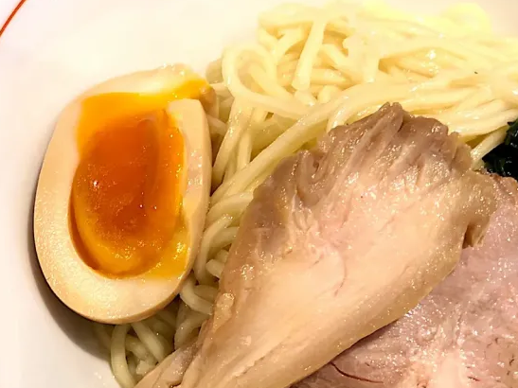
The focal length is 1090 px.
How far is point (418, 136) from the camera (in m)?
0.230
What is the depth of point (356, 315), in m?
0.222
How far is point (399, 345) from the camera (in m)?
0.230
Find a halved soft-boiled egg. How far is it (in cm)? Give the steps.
Position in the image: (126, 194)
Opposite edges: (92, 317), (162, 67)
Apparent size = sqrt((162 - 92)**2 + (317 - 67)**2) = 260 px
True size ~ 5.6 cm
Depth = focal length * true size / apparent size = 1090 * 5.6 / 260 = 23.5 cm
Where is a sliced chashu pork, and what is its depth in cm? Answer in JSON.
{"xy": [325, 261], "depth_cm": 22.4}
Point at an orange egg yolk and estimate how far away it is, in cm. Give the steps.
Position in the image: (129, 185)
Opposite edges: (129, 94), (129, 275)
Apparent size = 275 - 94 = 181 px
True size ~ 3.9 cm
Depth = focal length * true size / apparent size = 1090 * 3.9 / 181 = 23.5 cm
